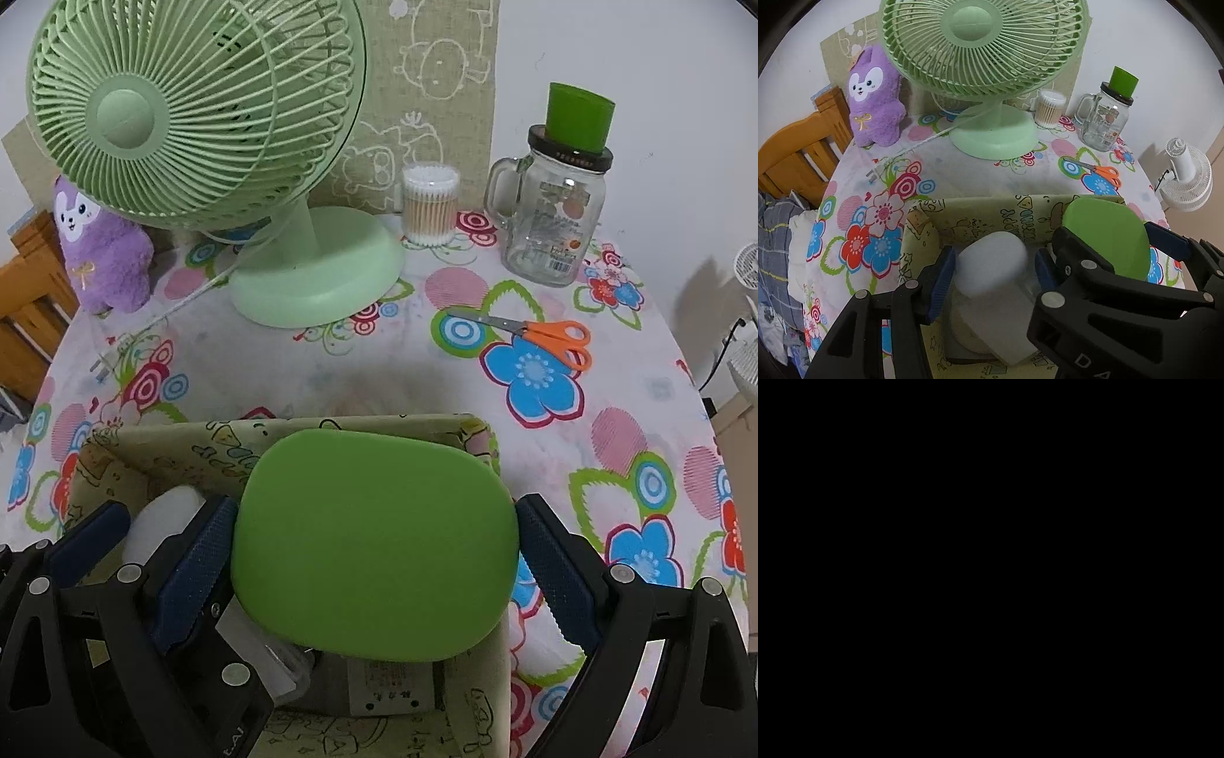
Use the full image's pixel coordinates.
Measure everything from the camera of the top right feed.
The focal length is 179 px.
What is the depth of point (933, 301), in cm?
7.0
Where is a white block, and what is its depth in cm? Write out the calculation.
Pixel: (991, 263)
Edge pixels: (977, 240), (1001, 287)
Size in pixels = sqrt((1001 - 977)**2 + (287 - 240)**2) = 53 px
Actual size ~ 3.4 cm
Depth = focal length * actual size / size in pixels = 179 * 3.4 / 53 = 11.5 cm
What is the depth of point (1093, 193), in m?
0.269
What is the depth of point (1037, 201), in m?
0.138
